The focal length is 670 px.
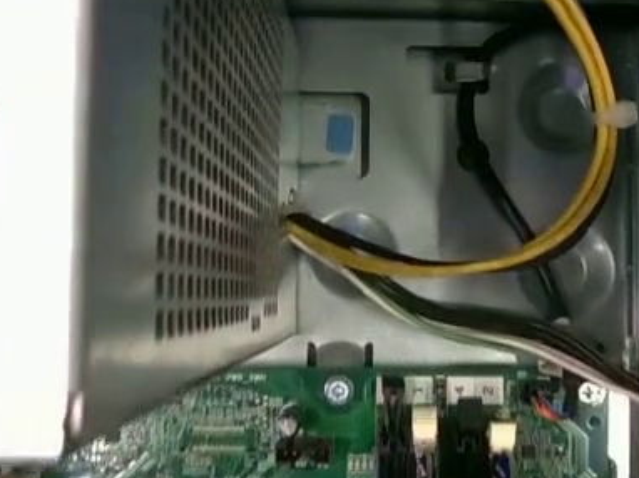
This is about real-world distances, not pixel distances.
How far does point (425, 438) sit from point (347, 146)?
90 mm

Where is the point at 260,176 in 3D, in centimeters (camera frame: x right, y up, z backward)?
(-1.2, 1.3, -13.8)

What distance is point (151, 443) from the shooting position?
19.3cm

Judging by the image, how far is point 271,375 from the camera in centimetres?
19.2

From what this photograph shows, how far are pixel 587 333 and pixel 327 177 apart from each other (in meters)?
0.093

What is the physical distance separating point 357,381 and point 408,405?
16 millimetres

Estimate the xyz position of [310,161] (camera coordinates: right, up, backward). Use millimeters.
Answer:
(-2, 24, -206)

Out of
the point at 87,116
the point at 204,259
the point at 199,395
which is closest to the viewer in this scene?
the point at 87,116

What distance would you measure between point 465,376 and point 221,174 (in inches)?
4.37

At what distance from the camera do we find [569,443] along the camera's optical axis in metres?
0.183

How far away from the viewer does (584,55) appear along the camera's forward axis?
0.125m

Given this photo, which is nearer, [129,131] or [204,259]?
[129,131]

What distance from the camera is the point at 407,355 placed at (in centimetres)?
19.8

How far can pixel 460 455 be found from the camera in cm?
17.9

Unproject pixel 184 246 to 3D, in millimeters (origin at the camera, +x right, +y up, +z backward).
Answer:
(-16, -1, -82)

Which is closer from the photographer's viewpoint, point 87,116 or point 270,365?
point 87,116

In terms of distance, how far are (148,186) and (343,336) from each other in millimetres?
139

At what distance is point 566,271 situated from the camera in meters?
0.198

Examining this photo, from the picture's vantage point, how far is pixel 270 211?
0.151m

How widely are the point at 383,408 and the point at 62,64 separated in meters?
0.150

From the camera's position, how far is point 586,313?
19.5cm

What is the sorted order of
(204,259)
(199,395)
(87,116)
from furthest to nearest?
(199,395) → (204,259) → (87,116)

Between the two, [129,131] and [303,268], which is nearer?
[129,131]
